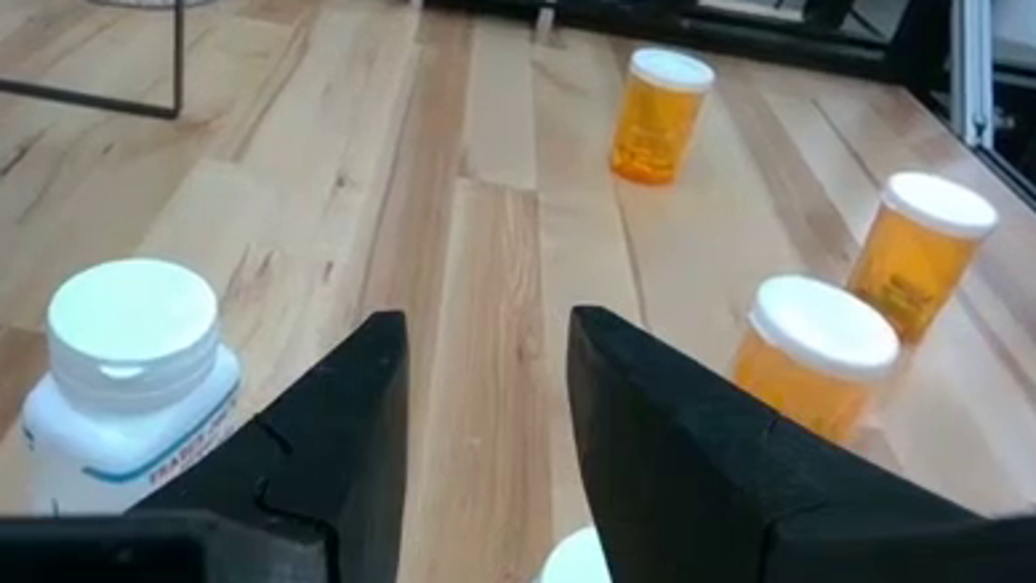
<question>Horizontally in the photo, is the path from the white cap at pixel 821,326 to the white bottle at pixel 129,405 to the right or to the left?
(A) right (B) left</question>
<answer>B</answer>
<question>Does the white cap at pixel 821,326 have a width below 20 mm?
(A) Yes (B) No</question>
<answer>B</answer>
